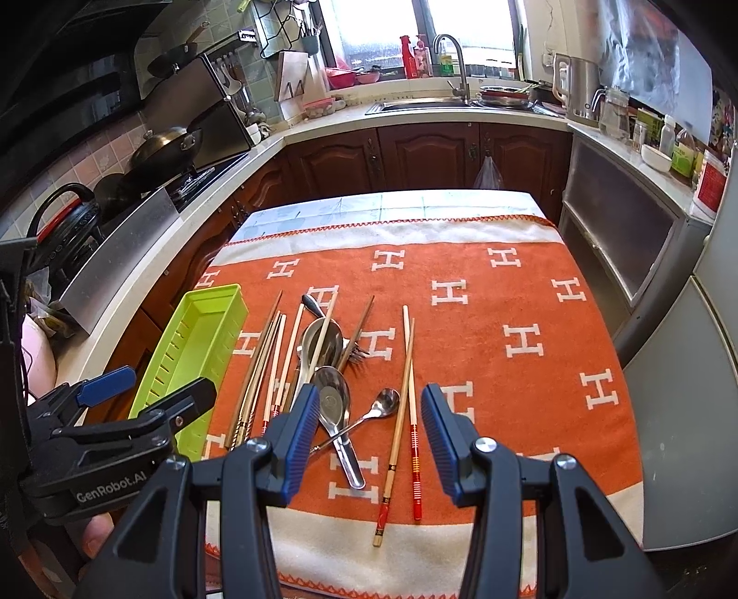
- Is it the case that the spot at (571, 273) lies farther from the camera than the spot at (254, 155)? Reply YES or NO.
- NO
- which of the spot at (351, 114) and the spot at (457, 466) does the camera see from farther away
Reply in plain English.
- That's the spot at (351, 114).
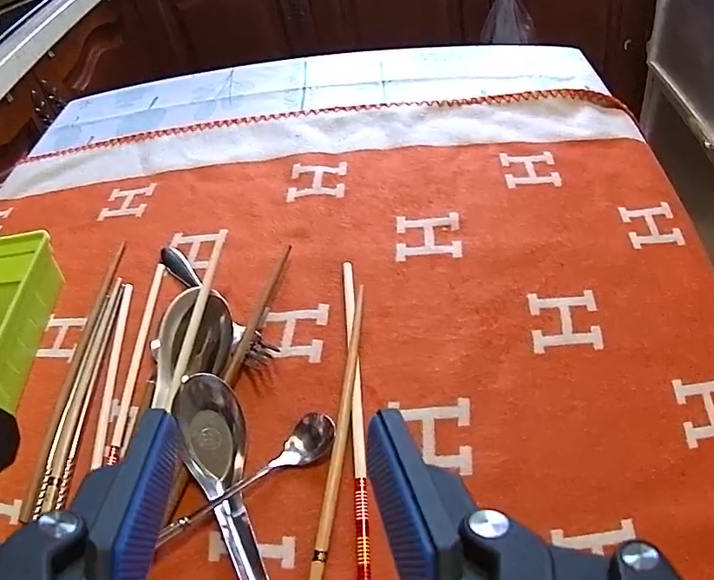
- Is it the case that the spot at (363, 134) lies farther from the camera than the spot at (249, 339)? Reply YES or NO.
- YES
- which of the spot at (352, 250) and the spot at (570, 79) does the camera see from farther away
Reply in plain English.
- That's the spot at (570, 79).
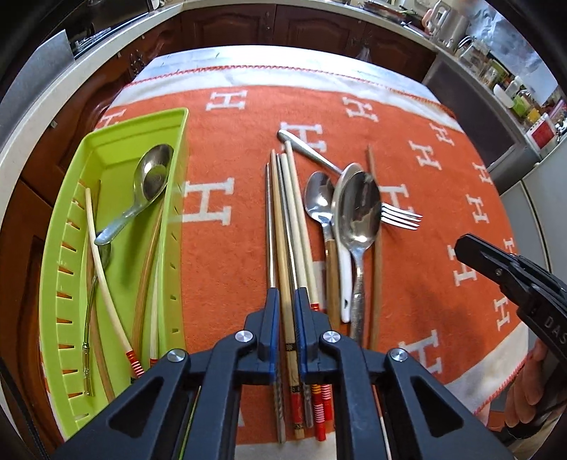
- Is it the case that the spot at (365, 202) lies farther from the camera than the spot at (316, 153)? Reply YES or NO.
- NO
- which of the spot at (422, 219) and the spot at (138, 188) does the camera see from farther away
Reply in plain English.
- That's the spot at (422, 219).
